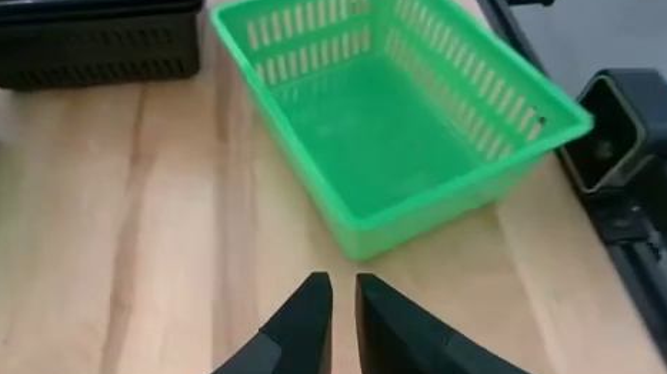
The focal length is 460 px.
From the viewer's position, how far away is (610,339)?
20.8 cm

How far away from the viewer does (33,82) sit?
10.95 inches

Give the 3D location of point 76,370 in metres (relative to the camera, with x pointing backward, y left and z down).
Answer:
(-0.189, 0.113, 0.081)

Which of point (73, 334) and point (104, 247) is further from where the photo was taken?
point (104, 247)

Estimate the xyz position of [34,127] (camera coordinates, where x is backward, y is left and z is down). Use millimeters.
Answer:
(-272, 184, -37)

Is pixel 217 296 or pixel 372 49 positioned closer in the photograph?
pixel 217 296

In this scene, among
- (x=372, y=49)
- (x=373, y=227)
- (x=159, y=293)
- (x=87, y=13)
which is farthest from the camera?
(x=372, y=49)

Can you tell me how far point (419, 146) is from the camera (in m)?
0.268

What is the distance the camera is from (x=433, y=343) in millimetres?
70

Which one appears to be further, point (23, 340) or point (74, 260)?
point (74, 260)

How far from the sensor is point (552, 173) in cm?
26.4

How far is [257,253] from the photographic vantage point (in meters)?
0.227

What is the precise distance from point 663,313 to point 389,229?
13.1 cm

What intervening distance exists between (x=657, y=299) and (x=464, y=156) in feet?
0.360

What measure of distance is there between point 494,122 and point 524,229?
0.056m

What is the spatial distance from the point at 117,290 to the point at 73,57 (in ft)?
0.482

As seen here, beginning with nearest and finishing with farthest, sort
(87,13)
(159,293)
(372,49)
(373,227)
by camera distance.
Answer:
(373,227), (159,293), (87,13), (372,49)

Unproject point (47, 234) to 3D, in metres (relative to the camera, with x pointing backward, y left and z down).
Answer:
(-0.228, 0.149, 0.025)

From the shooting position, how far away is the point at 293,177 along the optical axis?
25.5 centimetres

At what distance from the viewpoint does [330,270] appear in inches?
8.76

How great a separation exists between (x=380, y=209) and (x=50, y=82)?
219 millimetres

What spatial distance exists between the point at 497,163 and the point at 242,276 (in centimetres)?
12.5

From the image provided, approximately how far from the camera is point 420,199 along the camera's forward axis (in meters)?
0.184
